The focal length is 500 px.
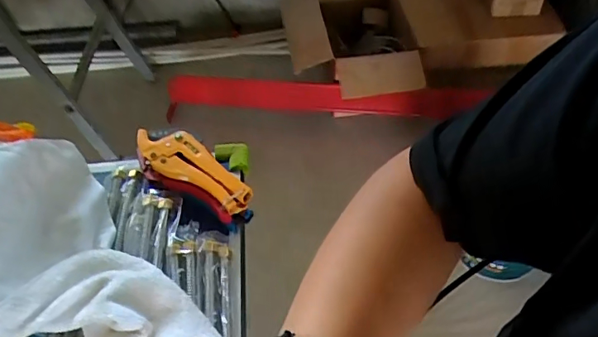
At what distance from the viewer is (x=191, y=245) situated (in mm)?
702

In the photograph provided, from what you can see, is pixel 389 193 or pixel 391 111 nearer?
pixel 389 193

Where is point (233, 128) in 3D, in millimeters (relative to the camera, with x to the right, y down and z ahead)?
(-227, -138, 1728)

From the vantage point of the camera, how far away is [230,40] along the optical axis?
205.5 centimetres

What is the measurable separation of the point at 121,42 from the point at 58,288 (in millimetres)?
1367

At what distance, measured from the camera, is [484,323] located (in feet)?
2.394

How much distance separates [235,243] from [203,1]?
4.864ft

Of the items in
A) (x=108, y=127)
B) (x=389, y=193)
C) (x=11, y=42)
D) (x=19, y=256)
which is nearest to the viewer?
(x=389, y=193)

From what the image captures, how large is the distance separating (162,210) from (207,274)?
0.375 ft

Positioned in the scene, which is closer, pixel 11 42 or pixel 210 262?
pixel 210 262

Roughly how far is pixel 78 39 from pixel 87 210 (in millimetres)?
1486

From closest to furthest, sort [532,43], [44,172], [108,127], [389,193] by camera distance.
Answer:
[389,193], [44,172], [108,127], [532,43]

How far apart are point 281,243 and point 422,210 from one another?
4.744 ft

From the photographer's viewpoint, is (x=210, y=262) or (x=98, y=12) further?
(x=98, y=12)

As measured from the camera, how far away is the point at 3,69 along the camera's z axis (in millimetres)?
2177

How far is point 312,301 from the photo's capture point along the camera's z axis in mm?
313

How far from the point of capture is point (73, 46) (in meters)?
1.966

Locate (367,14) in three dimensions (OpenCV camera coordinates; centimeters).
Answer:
(27.0, -60.5, 196.7)

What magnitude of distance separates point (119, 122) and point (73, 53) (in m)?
0.386

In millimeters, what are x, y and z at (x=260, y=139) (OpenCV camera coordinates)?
(-133, -99, 1699)

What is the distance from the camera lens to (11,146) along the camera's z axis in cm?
65.2

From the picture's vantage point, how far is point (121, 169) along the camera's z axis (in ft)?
2.636

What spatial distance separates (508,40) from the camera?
1840mm
